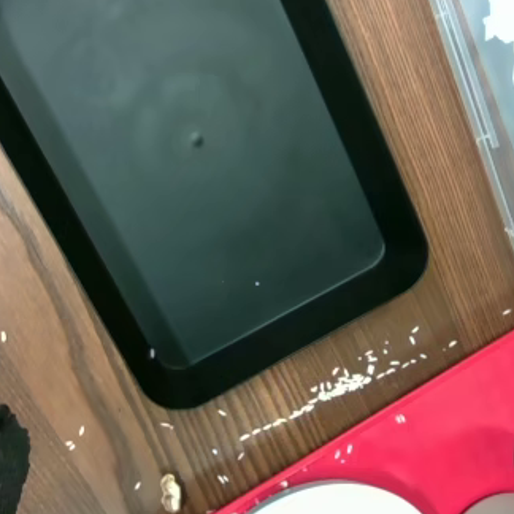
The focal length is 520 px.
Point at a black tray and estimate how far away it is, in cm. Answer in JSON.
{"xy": [161, 73], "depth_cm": 30.2}
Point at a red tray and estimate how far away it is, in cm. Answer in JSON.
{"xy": [432, 448], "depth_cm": 37.3}
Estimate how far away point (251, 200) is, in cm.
32.3
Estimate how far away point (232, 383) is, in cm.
32.7
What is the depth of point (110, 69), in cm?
29.6
